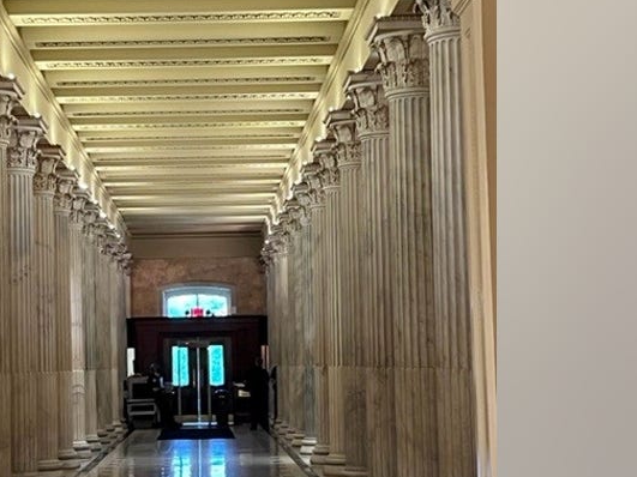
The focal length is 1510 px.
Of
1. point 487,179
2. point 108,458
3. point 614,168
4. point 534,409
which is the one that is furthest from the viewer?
point 108,458

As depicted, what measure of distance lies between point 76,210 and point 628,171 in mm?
26285

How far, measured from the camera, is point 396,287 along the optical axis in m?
14.2

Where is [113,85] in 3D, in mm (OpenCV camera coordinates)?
(-3273, -2445, 23953)

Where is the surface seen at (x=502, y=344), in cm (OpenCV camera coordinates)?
(49, 28, 409)

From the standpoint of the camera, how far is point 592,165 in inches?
126

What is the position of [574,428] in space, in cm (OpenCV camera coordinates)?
(56, 42, 337)

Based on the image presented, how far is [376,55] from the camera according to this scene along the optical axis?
51.7ft

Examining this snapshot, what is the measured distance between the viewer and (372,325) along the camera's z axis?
1704 centimetres

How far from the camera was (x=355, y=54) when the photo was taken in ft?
63.8

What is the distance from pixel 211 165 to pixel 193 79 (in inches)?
381

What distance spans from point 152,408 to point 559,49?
39754mm

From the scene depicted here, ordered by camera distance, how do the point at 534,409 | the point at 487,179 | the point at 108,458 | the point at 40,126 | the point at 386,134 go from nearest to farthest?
the point at 534,409 < the point at 487,179 < the point at 386,134 < the point at 40,126 < the point at 108,458

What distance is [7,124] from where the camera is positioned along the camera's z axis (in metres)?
18.0

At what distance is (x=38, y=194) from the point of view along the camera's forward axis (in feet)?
77.3

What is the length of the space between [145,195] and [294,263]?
6.85 m

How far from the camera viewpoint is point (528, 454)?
3.78m

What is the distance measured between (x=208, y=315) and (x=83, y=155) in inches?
678

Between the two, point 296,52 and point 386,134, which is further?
point 296,52

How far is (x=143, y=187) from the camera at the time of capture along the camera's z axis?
120 ft

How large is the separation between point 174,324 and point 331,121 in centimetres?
2598

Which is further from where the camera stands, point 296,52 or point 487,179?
point 296,52

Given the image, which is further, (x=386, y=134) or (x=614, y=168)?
(x=386, y=134)
